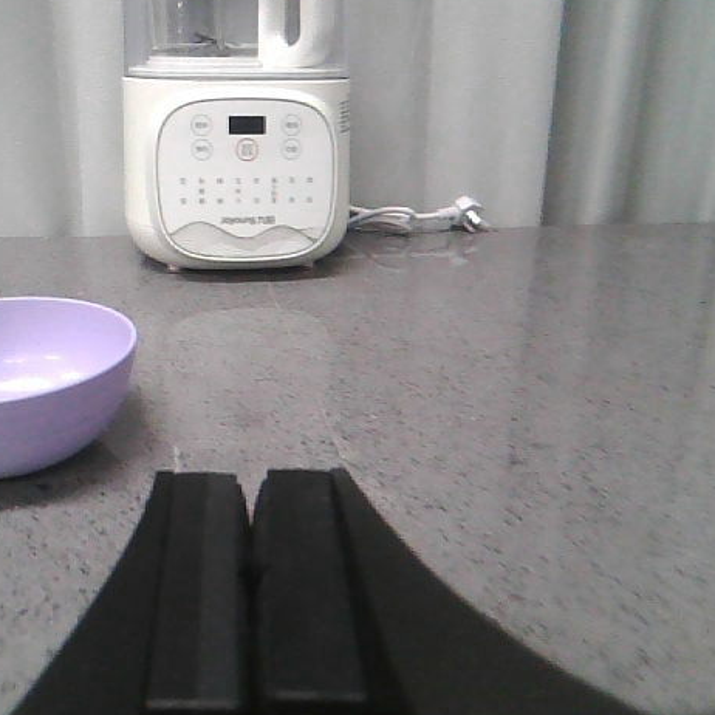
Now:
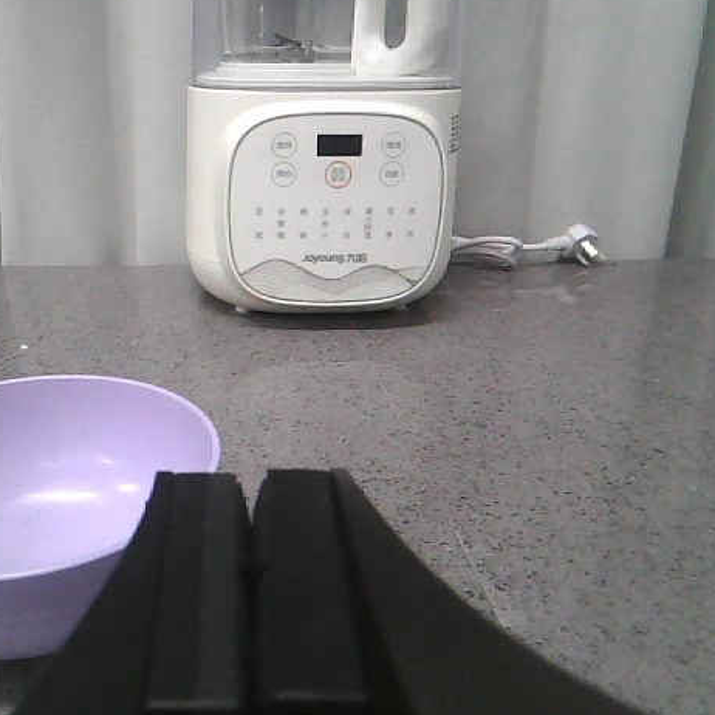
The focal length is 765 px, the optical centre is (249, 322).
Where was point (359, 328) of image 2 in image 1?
[271, 280]
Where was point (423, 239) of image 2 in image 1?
[320, 203]
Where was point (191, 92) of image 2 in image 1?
[124, 82]
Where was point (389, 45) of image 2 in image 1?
[288, 42]
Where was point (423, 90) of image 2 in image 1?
[316, 80]
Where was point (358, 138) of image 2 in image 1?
[262, 119]
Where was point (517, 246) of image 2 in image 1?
[412, 215]
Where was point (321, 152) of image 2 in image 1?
[232, 131]
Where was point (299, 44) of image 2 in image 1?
[215, 41]
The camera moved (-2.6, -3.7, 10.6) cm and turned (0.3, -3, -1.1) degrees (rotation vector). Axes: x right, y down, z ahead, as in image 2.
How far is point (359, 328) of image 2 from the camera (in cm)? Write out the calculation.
In image 1: (271, 280)
Lens distortion: small
Without the rotation = (271, 280) rotated by (-0.3, 3, 1.1) degrees = (312, 285)
Shift in x = 312 - 359 = -47 px
Pixels from centre = 312 - 249 = 63 px
Depth = (focal length · move right - pixels from centre · move ahead) / shift = (765 · (-2.6) - 63 · 10.6) / (-47) = (-1989 - 667.8) / (-47) = -2656.8 / (-47) = 56.5 cm
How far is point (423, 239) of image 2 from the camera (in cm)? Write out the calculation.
In image 1: (320, 203)
Lens distortion: small
Without the rotation = (320, 203) rotated by (-0.3, 3, 1.1) degrees = (363, 208)
Shift in x = 363 - 423 = -60 px
Pixels from centre = 363 - 249 = 114 px
Depth = (focal length · move right - pixels from centre · move ahead) / shift = (765 · (-2.6) - 114 · 10.6) / (-60) = (-1989 - 1208.4) / (-60) = -3197.4 / (-60) = 53.3 cm
